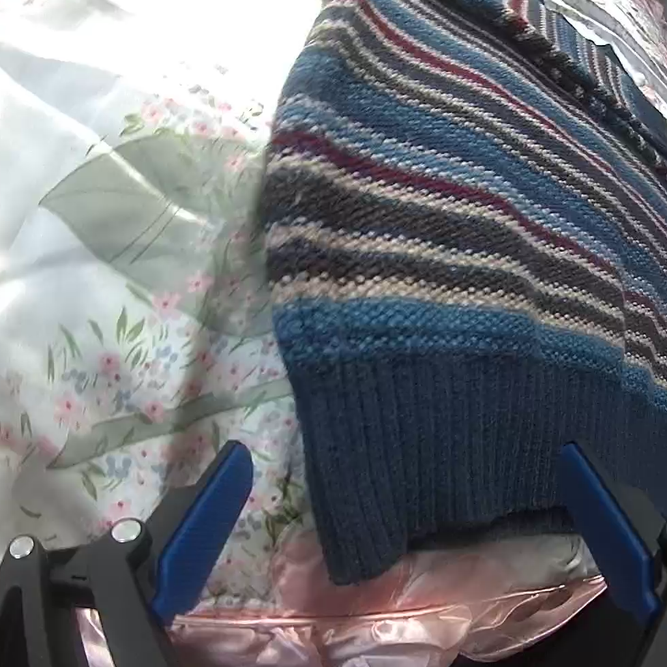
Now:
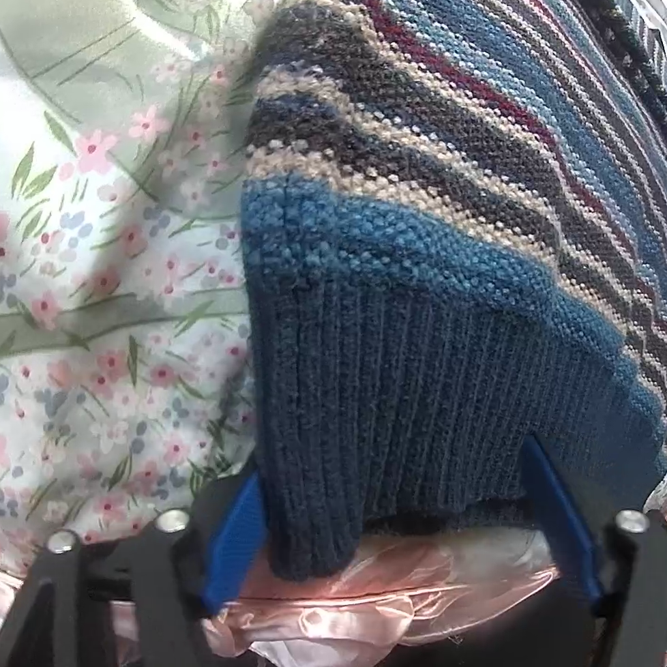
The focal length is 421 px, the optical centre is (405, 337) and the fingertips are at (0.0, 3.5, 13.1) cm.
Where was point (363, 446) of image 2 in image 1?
[394, 477]
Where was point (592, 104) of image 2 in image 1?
[547, 152]
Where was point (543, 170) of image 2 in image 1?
[501, 233]
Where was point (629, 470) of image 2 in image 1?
out of view
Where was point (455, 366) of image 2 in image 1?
[458, 406]
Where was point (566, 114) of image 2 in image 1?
[521, 173]
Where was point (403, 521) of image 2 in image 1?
[444, 536]
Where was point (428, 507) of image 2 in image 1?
[461, 521]
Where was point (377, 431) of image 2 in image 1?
[405, 465]
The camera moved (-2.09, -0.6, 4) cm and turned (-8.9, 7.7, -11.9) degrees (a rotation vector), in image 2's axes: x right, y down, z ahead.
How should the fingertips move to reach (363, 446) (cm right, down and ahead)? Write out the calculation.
In image 1: (394, 477)
Lens distortion: small
Corrected for the turn = (394, 477) rotated by (8.9, -7.7, 11.9) degrees = (317, 399)
Shift in y = 399 - 446 = -47 px
Pixels from centre = 399 - 337 = 62 px
Depth = (focal length × move down - pixels from centre × move ahead) / shift = (421 × (-0.6) - 62 × 4) / (-47) = (-252.6 - 248) / (-47) = -500.6 / (-47) = 10.7 cm
Right of the camera = (x - centre x) × depth / focal length = (363 - 405) × 10.7 / 421 = -1.1 cm
Down from the camera = (y - centre y) × depth / focal length = (446 - 337) × 10.7 / 421 = 2.8 cm
Offset = (right, down, depth) - fingertips = (-1.1, 2.8, 10.7) - (0.0, 3.5, 13.1) = (-1.1, -0.7, -2.4) cm
Would closing now pinch that exact spot? maybe
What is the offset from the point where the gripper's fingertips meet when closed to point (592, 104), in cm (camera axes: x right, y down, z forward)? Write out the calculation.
In image 1: (547, 152)
Lens distortion: too large to triangulate
Estimated depth ≈ 19.9 cm
Right of the camera ≈ 10.8 cm
Down from the camera ≈ -13.5 cm
Offset = (right, down, depth) - fingertips = (10.8, -13.5, 19.9) - (0.0, 3.5, 13.1) = (10.8, -17.0, 6.8) cm
Would closing now pinch that exact spot? no
